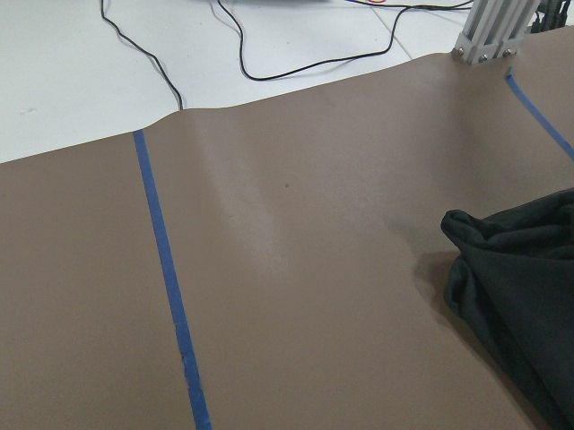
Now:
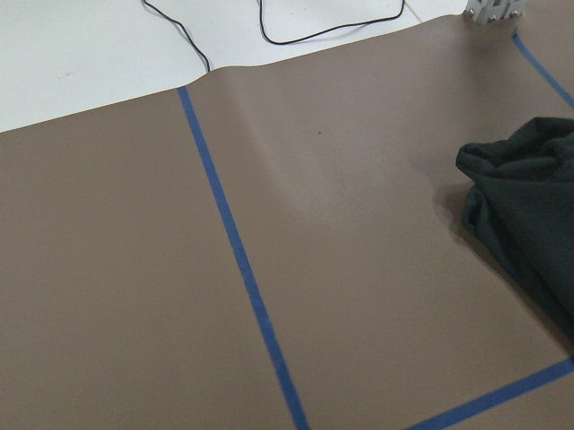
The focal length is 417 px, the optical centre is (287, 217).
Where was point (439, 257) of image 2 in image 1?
[418, 341]
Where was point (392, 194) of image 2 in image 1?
[365, 261]
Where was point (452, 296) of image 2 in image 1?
[431, 392]
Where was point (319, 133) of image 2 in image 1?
[286, 185]
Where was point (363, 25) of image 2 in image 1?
[349, 60]
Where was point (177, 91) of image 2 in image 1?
[132, 135]
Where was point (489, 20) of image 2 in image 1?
[480, 59]
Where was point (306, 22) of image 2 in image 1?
[288, 57]
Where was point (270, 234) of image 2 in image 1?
[220, 307]
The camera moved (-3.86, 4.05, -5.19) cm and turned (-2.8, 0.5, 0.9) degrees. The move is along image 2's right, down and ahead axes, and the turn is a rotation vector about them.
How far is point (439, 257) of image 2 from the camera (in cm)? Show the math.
In image 1: (418, 341)
Lens distortion: small
Without the rotation = (418, 341) rotated by (2.8, -0.5, -0.9) degrees = (414, 317)
Shift in y = 317 - 257 = 60 px
Pixels from centre = 317 - 217 = 100 px
Depth = (focal length * move down - pixels from centre * move ahead) / shift = (417 * 4.05 - 100 * (-5.19)) / 60 = (1688.85 - (-519)) / 60 = 2207.85 / 60 = 36.8 cm
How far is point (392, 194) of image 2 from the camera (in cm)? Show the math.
In image 1: (365, 261)
Lens distortion: small
Without the rotation = (365, 261) rotated by (2.8, -0.5, -0.9) degrees = (361, 239)
Shift in y = 239 - 194 = 45 px
Pixels from centre = 239 - 217 = 22 px
Depth = (focal length * move down - pixels from centre * move ahead) / shift = (417 * 4.05 - 22 * (-5.19)) / 45 = (1688.85 - (-114.18)) / 45 = 1803.03 / 45 = 40.1 cm
